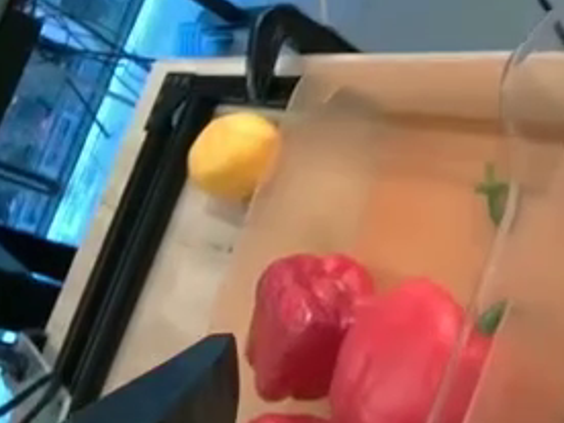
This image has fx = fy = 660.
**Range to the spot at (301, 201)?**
38.4 cm

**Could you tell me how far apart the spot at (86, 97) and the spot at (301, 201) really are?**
316.3 cm

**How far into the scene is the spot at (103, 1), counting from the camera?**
320.7 cm

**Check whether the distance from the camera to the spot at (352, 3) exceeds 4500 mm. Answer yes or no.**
no

